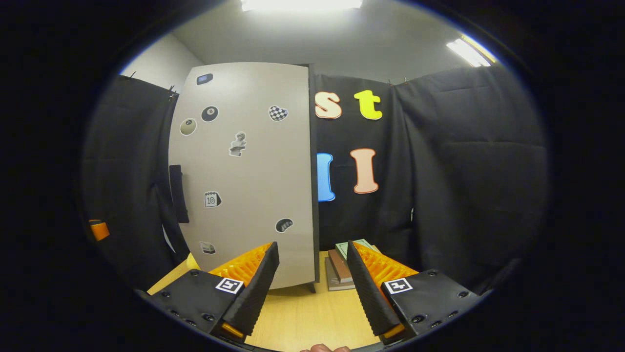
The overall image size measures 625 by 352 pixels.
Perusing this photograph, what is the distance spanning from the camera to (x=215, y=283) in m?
0.058

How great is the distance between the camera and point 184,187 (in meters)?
0.279

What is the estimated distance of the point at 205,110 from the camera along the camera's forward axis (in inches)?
10.63

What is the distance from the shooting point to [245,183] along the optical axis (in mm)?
322

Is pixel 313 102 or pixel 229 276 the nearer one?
pixel 229 276

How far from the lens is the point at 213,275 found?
0.065 m

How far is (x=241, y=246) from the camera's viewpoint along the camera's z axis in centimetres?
33.8

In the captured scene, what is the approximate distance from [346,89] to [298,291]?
51.52 inches

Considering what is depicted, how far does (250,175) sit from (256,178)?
0.015 m

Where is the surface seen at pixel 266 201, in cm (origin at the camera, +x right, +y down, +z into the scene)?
(-10.7, 5.6, 34.2)

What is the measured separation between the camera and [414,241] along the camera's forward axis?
77.1 centimetres

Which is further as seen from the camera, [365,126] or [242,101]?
[365,126]

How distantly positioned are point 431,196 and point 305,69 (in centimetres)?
90.4

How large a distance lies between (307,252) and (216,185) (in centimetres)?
31.1

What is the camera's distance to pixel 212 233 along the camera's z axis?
312 mm

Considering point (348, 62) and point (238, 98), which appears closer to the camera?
point (238, 98)

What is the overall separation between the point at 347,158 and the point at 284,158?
1.979 feet

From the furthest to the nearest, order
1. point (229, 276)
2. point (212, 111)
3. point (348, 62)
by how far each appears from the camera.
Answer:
point (348, 62) → point (212, 111) → point (229, 276)

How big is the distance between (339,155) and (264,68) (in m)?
0.663

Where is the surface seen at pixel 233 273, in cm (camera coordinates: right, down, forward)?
(-5.7, 7.5, 8.1)

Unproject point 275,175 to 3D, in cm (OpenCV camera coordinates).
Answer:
(-8.6, -1.1, 34.0)

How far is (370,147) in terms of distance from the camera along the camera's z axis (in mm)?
903

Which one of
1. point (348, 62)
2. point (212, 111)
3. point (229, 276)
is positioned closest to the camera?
point (229, 276)
